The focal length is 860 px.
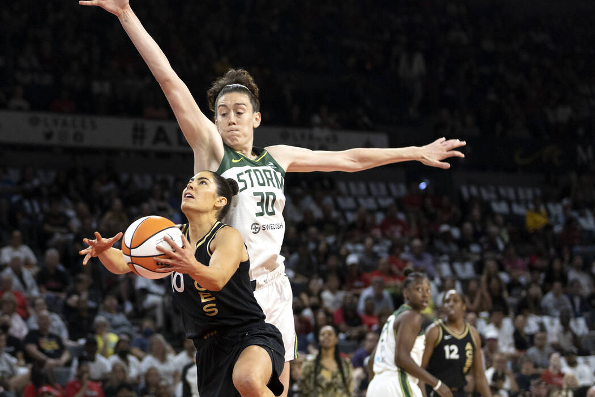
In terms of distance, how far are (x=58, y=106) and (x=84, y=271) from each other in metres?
4.98

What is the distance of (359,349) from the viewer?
12610mm

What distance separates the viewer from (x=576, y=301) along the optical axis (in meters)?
16.4

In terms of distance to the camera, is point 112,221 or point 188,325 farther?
point 112,221

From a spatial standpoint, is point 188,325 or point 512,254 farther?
point 512,254

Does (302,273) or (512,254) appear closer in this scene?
(302,273)

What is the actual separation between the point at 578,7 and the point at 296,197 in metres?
15.5

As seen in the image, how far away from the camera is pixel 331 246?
1659 cm

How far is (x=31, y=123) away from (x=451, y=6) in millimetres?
14182

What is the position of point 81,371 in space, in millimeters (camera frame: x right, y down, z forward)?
(-2694, 2164, 10705)

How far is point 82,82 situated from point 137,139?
165cm

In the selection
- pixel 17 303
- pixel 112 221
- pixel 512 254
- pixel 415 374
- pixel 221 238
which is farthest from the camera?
pixel 512 254

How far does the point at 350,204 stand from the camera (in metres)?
19.5

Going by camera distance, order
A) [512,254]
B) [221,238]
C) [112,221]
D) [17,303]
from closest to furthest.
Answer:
[221,238] < [17,303] < [112,221] < [512,254]

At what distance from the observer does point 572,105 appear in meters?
24.2

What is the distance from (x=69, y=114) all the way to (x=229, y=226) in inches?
527

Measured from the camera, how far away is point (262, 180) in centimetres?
516

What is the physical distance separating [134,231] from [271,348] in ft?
3.18

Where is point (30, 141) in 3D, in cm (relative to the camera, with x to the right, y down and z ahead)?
(-526, -112, 1683)

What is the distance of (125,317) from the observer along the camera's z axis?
42.8 feet

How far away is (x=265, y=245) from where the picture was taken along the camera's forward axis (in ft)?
16.9

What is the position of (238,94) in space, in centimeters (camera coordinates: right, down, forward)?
(-36, -63, 521)

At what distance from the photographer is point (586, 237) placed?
19797 millimetres
